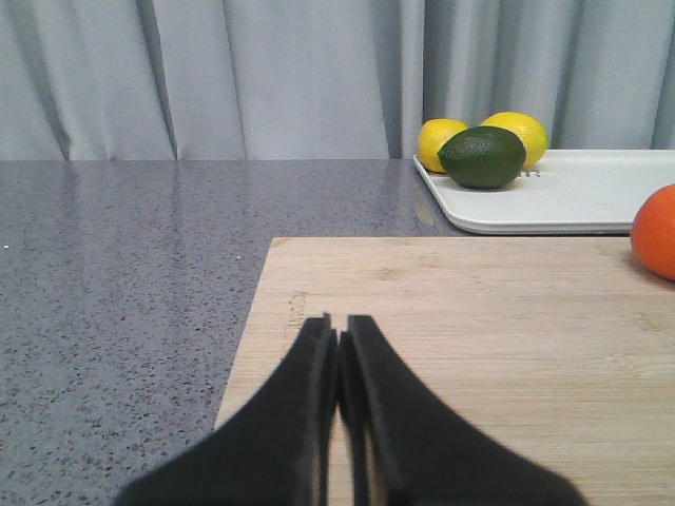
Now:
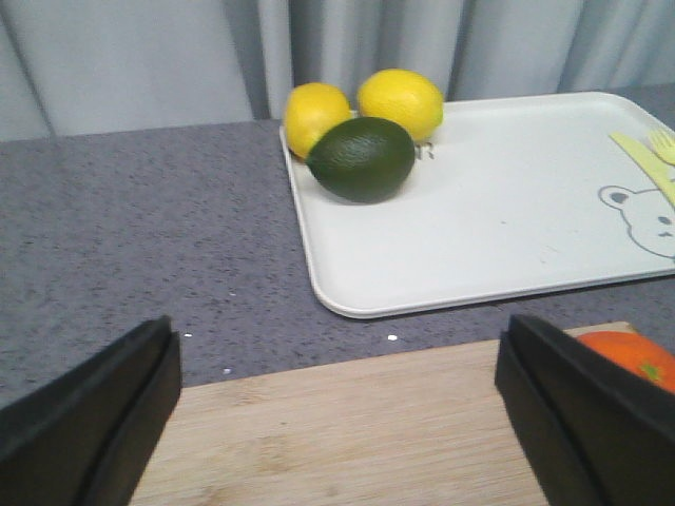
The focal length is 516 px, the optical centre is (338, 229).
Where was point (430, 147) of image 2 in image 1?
[537, 172]
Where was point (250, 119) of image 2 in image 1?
[387, 158]
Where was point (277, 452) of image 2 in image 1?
[432, 262]
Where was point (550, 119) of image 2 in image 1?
[641, 166]
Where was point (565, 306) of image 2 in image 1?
hidden
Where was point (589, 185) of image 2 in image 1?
out of view
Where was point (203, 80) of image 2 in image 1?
[358, 124]
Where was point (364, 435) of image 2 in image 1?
[496, 261]
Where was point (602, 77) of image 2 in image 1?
out of view
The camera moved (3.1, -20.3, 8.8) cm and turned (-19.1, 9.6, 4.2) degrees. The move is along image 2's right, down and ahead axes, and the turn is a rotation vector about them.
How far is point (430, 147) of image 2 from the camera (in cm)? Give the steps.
Same point in image 1: (537, 172)
Lens distortion: small
Corrected for the turn = (537, 172) rotated by (19.1, -9.6, -4.2) degrees = (446, -21)
Shift in y = -21 − 147 = -168 px
Pixels from centre = -21 − 229 = -250 px
Depth = (focal length × move down − pixels from centre × move ahead) ÷ shift = (516 × (-20.3) − (-250) × 8.8) ÷ (-168) = (-10474.8 − (-2200)) ÷ (-168) = -8274.8 ÷ (-168) = 49.3 cm
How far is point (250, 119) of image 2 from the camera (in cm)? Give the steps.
Same point in image 1: (387, 158)
Lens distortion: small
Corrected for the turn = (387, 158) rotated by (19.1, -9.6, -4.2) degrees = (287, -34)
Shift in y = -34 − 119 = -153 px
Pixels from centre = -34 − 229 = -263 px
Depth = (focal length × move down − pixels from centre × move ahead) ÷ shift = (516 × (-20.3) − (-263) × 8.8) ÷ (-153) = (-10474.8 − (-2314.4)) ÷ (-153) = -8160.4 ÷ (-153) = 53.3 cm
